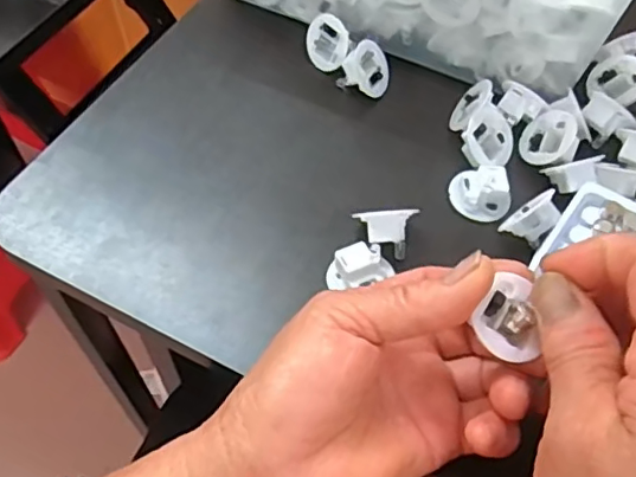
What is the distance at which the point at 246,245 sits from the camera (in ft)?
1.126

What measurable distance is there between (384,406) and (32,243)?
0.654 ft

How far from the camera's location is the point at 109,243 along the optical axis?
34.1 centimetres

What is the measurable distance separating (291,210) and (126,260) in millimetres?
89

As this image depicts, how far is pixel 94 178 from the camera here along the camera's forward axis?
1.200 feet

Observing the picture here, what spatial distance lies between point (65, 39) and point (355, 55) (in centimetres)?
68.0

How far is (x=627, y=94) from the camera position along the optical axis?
38.4 centimetres

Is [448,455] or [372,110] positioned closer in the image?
[448,455]

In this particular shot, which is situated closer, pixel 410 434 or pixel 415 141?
pixel 410 434

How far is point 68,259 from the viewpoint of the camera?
334 millimetres

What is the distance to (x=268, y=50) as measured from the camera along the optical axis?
1.411 ft

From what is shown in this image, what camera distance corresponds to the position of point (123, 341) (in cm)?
72.2

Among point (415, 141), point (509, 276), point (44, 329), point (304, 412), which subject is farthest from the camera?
point (44, 329)

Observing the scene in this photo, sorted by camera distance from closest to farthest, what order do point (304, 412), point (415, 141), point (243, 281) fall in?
1. point (304, 412)
2. point (243, 281)
3. point (415, 141)

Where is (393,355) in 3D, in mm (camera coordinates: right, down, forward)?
(31, 48, 272)

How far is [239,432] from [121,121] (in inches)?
9.02

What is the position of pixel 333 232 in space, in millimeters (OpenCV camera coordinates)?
(8, -3, 348)

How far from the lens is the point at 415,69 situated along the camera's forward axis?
1.363 ft

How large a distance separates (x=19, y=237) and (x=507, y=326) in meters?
0.244

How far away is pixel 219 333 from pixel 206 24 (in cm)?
22.7

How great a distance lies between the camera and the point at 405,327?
24.0 cm

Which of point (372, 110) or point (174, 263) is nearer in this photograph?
point (174, 263)

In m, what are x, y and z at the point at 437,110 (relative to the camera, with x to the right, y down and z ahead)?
(0.071, -0.076, 0.395)
